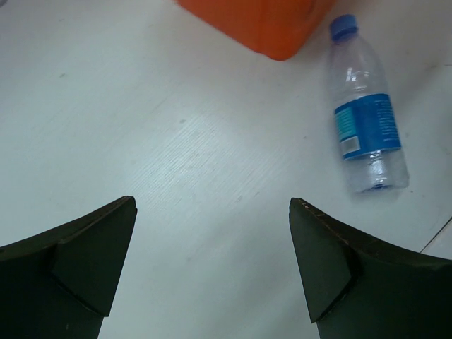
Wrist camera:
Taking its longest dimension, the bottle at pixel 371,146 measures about 22.1 centimetres.
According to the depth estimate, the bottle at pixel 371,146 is 30.4 centimetres from the camera.
